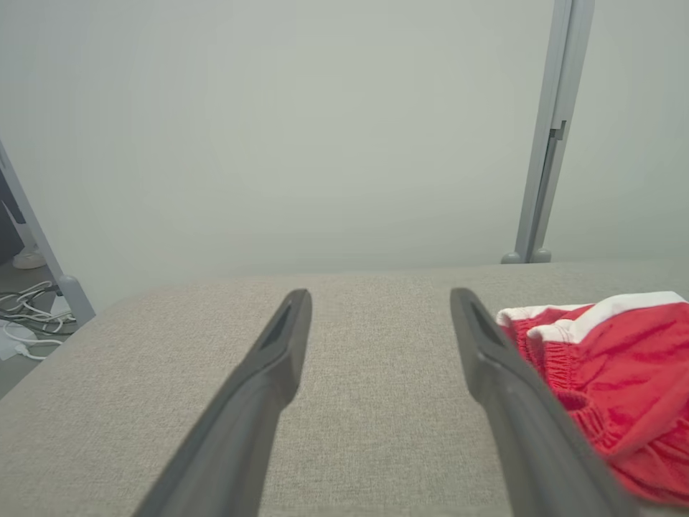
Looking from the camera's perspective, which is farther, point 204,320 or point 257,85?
point 257,85

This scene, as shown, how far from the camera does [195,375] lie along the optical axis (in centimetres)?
30.0

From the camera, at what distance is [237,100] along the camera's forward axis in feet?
2.048

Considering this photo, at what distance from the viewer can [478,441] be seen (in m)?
0.208

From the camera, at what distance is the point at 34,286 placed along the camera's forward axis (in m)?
1.305

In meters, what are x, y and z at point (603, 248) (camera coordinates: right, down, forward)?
(0.568, -0.025, 0.701)

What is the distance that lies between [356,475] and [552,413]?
178mm

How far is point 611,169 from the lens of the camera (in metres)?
0.629

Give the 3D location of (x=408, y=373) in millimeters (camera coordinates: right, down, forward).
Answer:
(50, 90, 268)

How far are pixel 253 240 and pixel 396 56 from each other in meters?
0.427

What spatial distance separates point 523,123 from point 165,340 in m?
0.645

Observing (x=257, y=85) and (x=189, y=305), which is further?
(x=257, y=85)

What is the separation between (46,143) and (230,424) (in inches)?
32.38

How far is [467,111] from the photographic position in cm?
60.5

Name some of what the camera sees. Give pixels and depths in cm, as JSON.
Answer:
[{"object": "garment", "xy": [661, 388], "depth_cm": 16.8}]

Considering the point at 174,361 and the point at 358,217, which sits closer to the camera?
the point at 174,361

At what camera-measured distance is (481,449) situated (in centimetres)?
20.3

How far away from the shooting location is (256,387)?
0.230 ft
